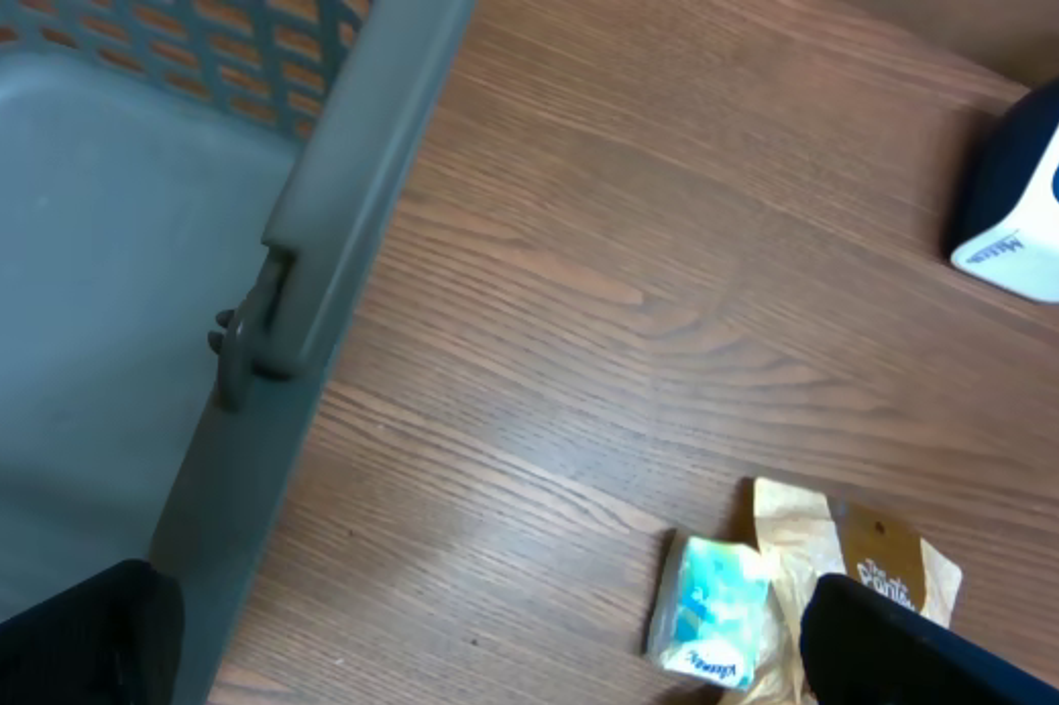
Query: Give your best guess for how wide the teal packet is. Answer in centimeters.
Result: about 5.5 centimetres
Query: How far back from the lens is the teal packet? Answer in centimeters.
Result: about 35.0 centimetres
